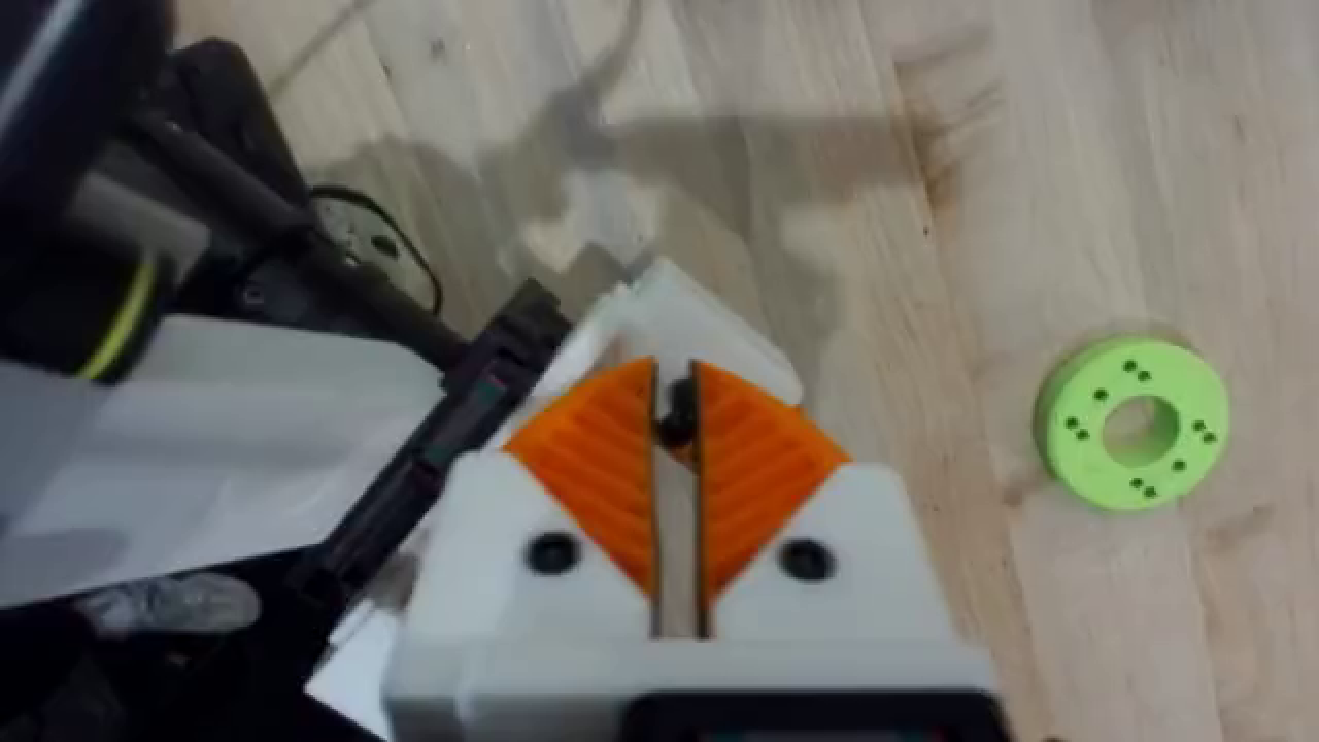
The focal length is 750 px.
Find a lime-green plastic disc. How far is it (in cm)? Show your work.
Location: (1134, 473)
Edges: (1067, 486), (1197, 356)
Apparent span = √((1197 − 1067)² + (486 − 356)²) = 184 px
Actual span ≈ 8.7 cm
Distance = focal length × actual span / apparent span = 750 × 8.7 / 184 = 35.5 cm
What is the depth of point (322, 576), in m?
0.21
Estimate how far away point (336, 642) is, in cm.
23.5
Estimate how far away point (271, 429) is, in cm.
15.3
